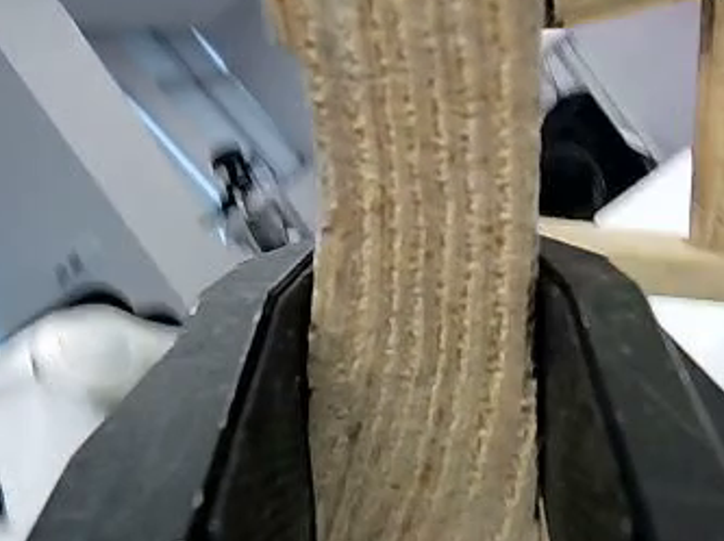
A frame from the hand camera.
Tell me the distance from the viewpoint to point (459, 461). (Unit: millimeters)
Somewhere near 81 mm.
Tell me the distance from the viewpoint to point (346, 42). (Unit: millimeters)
Somewhere near 73 mm.
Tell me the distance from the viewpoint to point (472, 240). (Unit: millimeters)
Somewhere near 76 mm.
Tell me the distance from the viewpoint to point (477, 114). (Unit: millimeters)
Somewhere near 73 mm.
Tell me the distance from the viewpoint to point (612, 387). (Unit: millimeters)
Somewhere near 61 mm.
